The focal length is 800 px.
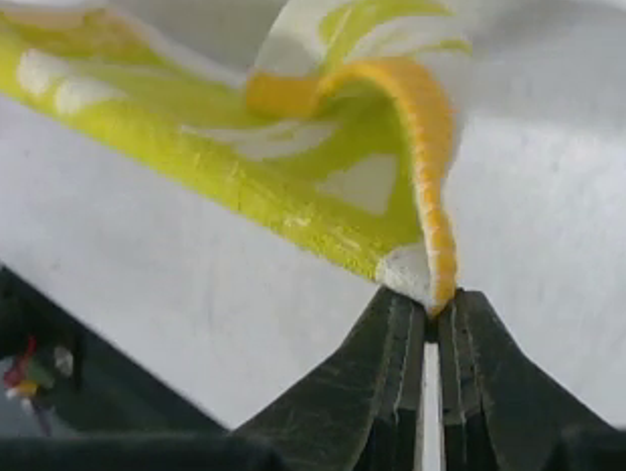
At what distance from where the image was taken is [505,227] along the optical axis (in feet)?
1.332

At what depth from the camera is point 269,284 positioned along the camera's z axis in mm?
550

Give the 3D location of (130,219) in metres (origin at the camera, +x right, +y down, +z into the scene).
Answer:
(-0.139, -0.013, 0.645)

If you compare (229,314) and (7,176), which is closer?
(229,314)

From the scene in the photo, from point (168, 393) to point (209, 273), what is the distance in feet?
0.445

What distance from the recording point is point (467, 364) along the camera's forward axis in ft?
0.326

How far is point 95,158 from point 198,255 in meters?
0.130

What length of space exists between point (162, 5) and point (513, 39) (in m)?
0.271

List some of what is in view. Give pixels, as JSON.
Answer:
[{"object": "hem", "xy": [433, 164]}]

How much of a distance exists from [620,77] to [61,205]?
0.511 m

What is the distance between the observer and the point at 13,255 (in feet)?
2.626

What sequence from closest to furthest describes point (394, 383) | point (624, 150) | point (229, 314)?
point (394, 383) < point (624, 150) < point (229, 314)

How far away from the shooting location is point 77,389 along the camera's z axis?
78.4cm

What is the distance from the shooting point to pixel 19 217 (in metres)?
0.770

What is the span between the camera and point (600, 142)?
356 mm

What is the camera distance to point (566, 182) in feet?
1.228

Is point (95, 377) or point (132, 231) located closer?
point (132, 231)

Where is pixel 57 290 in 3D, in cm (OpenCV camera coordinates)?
(-22.6, 4.8, 76.0)
